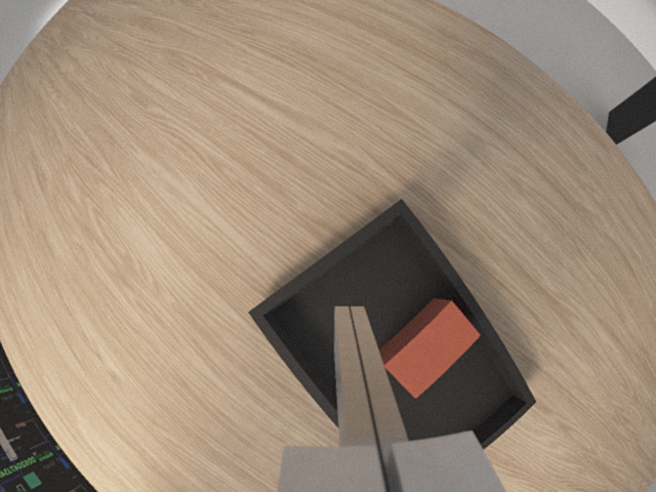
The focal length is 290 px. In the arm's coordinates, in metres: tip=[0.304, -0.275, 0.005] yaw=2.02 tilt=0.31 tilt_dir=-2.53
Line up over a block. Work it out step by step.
Block: at (427, 345)
Going straight down, the gripper lands at: (345, 308)
Offset right in the image: about 0.052 m
Offset up in the image: about -0.023 m
Image right, in the arm's axes = (cos(yaw), sin(yaw)) = (cos(2.02), sin(2.02)) = (-0.434, 0.901)
Image up, in the arm's axes = (-sin(yaw), cos(yaw)) = (-0.901, -0.434)
Move = offset right * image right + offset up * image up = 0.052 * (-0.434, 0.901) + (-0.023) * (-0.901, -0.434) = (-0.002, 0.057) m
New position = tip + move = (0.304, -0.275) + (-0.002, 0.057) = (0.302, -0.218) m
Distance to move = sqrt((-0.002)^2 + 0.057^2) = 0.057 m
Lined up already (within 0.02 m)? 0.057 >= 0.02, so no
